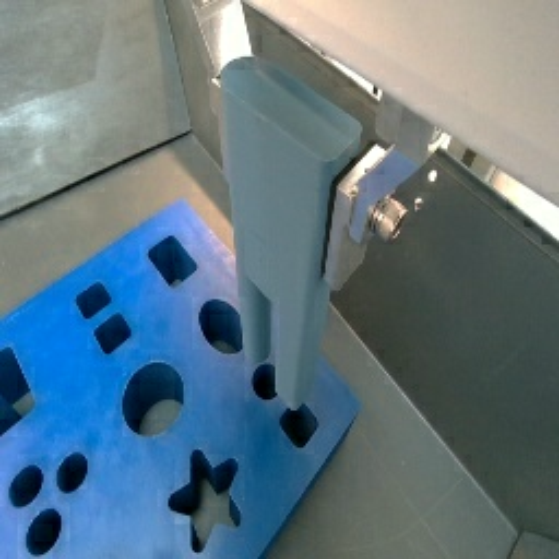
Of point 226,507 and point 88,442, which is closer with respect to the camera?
point 88,442

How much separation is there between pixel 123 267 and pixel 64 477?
0.429 feet

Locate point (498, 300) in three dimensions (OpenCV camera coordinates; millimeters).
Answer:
(163, 11, 244)

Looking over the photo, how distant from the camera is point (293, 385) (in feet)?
0.624

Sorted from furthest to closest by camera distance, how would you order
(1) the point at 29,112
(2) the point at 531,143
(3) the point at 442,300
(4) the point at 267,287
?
(1) the point at 29,112 > (3) the point at 442,300 > (4) the point at 267,287 > (2) the point at 531,143

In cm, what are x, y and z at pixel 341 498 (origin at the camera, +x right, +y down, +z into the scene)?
(5.4, 13.1, 26.8)

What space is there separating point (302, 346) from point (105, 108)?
0.394 meters

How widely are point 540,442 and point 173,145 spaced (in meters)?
0.458

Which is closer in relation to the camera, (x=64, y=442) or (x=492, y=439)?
(x=64, y=442)

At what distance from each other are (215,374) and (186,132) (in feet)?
1.027

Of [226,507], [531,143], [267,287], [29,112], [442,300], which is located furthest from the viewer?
[29,112]

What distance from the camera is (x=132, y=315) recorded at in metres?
0.276

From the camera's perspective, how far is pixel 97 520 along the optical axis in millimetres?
204

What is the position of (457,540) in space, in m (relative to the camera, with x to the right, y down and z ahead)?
(0.142, 0.151, 0.260)

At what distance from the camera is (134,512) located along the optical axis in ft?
0.683

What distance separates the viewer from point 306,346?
16.9 cm

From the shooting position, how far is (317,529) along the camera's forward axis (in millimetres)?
256

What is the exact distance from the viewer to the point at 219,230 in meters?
0.397

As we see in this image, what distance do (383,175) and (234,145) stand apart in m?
0.057

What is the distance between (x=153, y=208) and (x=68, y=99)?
146 millimetres

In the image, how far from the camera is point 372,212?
0.106 m

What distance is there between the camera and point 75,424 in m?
0.230

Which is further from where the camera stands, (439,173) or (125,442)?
(439,173)
